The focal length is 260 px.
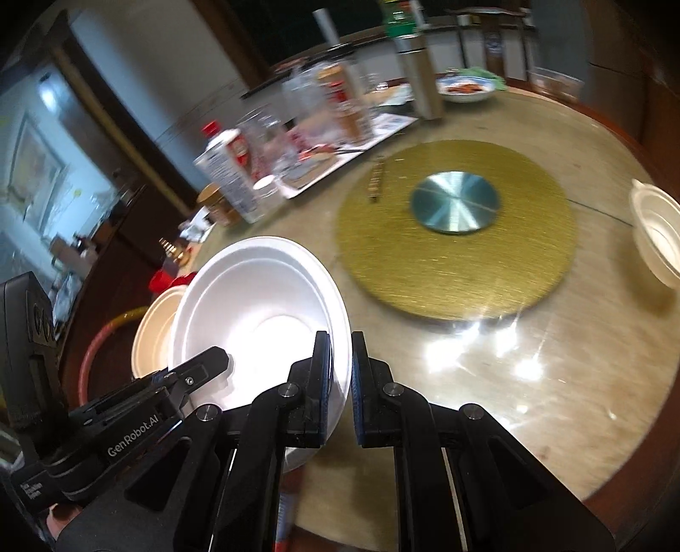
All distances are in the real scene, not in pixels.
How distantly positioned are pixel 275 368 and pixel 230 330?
0.144 feet

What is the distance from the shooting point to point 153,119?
1.220 m

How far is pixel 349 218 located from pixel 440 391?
248mm

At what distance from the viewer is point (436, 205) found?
0.996 ft

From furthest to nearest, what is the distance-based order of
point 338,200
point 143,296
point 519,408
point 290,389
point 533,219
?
point 143,296, point 338,200, point 533,219, point 519,408, point 290,389

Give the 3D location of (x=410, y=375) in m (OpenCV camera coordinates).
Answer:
(0.072, 0.096, 0.234)

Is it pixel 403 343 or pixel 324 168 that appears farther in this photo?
pixel 324 168

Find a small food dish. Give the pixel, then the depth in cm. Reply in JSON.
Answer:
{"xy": [466, 89], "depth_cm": 44.4}

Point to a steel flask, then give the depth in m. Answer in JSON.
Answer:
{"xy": [419, 72], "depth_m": 0.363}

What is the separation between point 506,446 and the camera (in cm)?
5.0

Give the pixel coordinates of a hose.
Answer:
(101, 335)

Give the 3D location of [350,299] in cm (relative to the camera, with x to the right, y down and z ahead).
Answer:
(1.7, 2.6, 31.1)

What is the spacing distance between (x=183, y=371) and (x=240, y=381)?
41 mm

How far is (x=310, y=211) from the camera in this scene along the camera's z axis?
1.440 feet

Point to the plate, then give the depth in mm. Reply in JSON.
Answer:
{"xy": [259, 310], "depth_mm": 167}

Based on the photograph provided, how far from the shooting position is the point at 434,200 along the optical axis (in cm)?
30.9

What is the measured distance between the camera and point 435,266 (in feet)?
0.870

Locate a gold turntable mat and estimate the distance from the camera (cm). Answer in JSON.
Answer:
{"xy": [455, 225], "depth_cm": 27.7}

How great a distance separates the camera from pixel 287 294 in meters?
0.158

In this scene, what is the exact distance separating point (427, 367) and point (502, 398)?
8.2cm

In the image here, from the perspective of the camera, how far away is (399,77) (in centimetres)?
116.9

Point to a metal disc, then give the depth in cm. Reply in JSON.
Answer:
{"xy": [455, 202], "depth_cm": 29.4}

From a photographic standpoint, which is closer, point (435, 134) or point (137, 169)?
point (435, 134)
